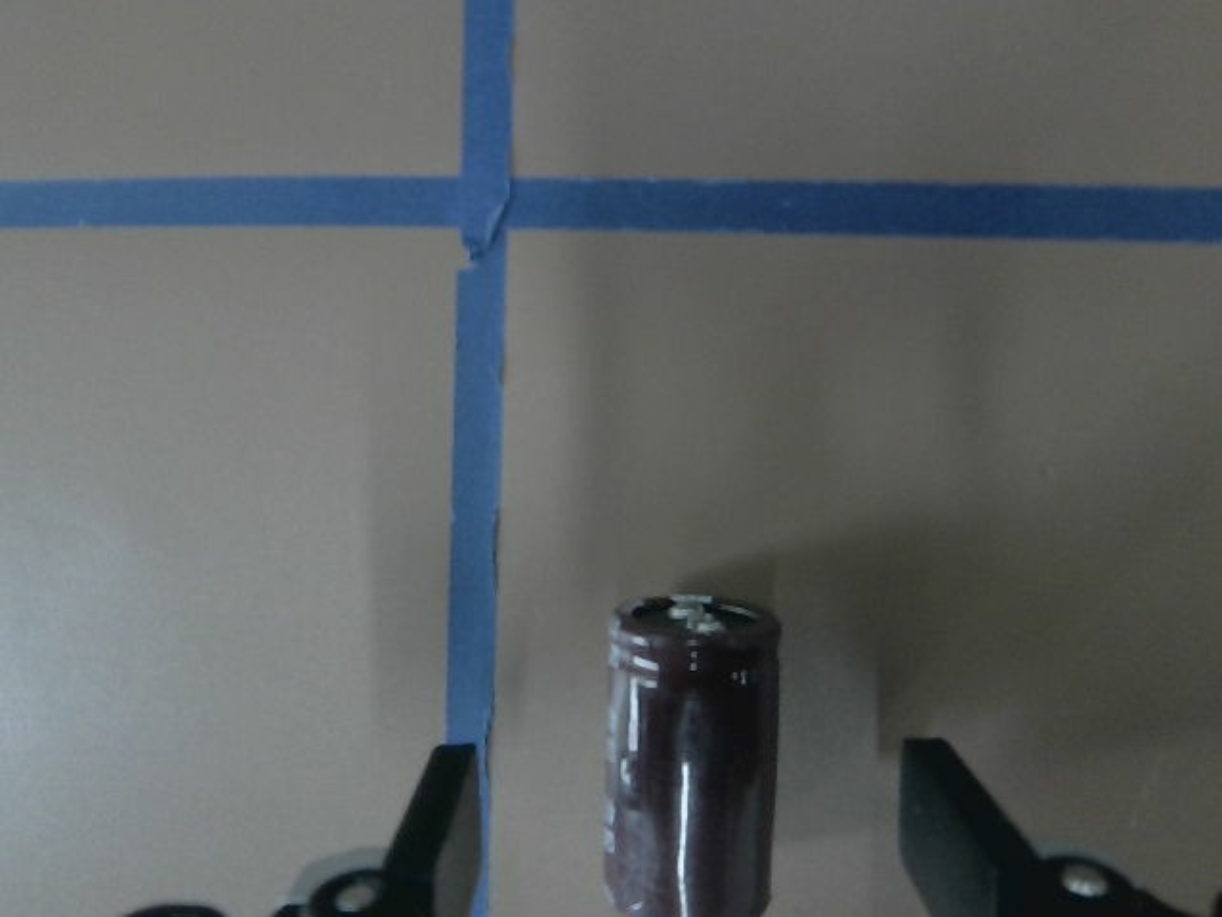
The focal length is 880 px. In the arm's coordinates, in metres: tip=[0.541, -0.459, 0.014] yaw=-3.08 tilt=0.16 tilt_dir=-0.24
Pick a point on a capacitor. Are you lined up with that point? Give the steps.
Capacitor: at (694, 658)
Where the gripper would land: (684, 778)
Gap right in the image ≈ 0.003 m
Gap up in the image ≈ 0.026 m
Image right, in the arm's axes = (cos(yaw), sin(yaw)) = (cos(-3.08), sin(-3.08)) = (-0.998, -0.062)
Image up, in the arm's axes = (-sin(yaw), cos(yaw)) = (0.062, -0.998)
Move = gap right × image right + gap up × image up = 0.003 × (-0.998, -0.062) + 0.026 × (0.062, -0.998) = (-0.001, -0.026) m
New position = tip + move = (0.541, -0.459) + (-0.001, -0.026) = (0.540, -0.485) m
Distance to move = √((-0.001)² + (-0.026)²) = 0.026 m
Lined up (within 0.02 m)? 0.026 ≥ 0.02, so no
